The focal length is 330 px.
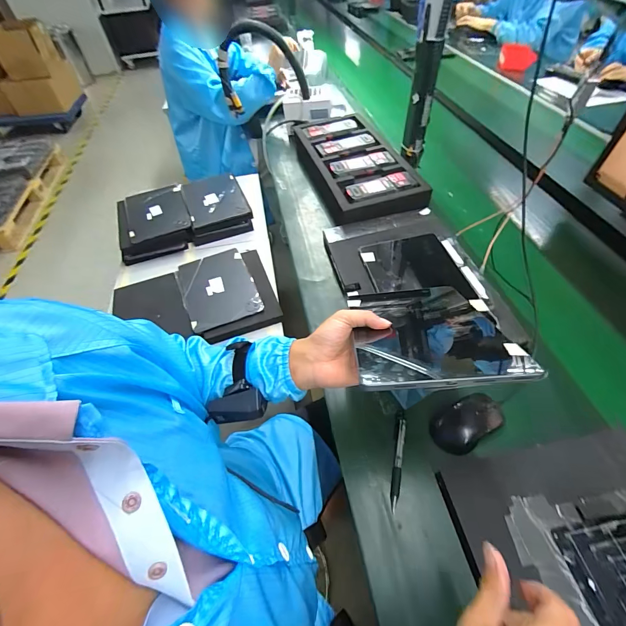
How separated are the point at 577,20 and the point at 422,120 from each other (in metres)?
1.437

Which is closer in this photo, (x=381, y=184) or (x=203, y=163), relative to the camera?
(x=381, y=184)

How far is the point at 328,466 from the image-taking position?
0.668m

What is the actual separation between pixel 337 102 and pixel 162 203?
749 mm

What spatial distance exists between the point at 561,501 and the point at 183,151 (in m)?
1.496

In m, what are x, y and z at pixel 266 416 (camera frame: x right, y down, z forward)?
(-0.104, 0.231, 0.728)

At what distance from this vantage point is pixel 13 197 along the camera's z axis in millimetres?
1746

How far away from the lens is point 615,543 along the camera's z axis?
36.8cm

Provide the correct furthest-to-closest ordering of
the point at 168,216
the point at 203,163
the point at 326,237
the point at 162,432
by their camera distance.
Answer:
the point at 203,163
the point at 168,216
the point at 326,237
the point at 162,432

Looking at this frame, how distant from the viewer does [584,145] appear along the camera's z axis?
110.5cm

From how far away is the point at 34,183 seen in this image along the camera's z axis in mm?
1888

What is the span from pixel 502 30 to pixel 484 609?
2.173 m

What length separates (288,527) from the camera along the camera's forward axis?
419 millimetres

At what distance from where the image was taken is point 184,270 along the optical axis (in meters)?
0.836

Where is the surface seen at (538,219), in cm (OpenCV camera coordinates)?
(55.0, -22.9, 79.7)

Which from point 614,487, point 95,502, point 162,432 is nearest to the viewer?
point 95,502

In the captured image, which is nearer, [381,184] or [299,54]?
[381,184]

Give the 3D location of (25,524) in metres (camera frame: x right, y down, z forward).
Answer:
(-0.148, 0.109, 0.169)

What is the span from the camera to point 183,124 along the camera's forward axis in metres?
1.260

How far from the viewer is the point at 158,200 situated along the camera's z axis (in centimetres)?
97.8

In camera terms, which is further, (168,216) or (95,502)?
(168,216)

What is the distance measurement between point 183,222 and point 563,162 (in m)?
1.249

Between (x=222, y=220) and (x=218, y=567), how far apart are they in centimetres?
83.0
